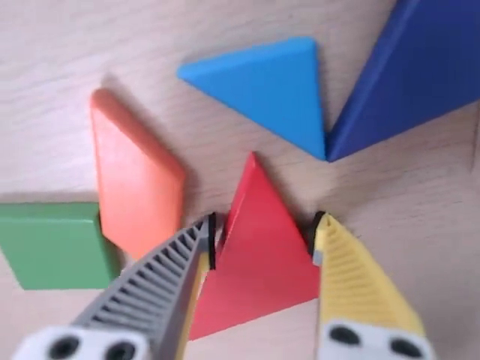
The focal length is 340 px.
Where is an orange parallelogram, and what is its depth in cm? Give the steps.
Pixel: (136, 181)
Opposite edges: (96, 176), (184, 168)
Apparent size = √((184 - 96)² + (176 - 168)²) = 88 px
Real size ≈ 2.5 cm
Depth = focal length × real size / apparent size = 340 × 2.5 / 88 = 9.7 cm
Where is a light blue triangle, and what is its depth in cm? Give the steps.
Pixel: (266, 85)
Opposite edges: (248, 118), (294, 38)
Apparent size = √((294 - 248)² + (118 - 38)²) = 92 px
Real size ≈ 2.2 cm
Depth = focal length × real size / apparent size = 340 × 2.2 / 92 = 8.1 cm
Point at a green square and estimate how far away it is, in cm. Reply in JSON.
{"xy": [49, 243], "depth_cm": 11.1}
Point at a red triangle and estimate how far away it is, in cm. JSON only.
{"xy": [259, 271], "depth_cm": 12.5}
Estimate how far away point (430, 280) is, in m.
0.145
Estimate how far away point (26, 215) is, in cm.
10.6
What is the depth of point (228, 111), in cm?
9.4
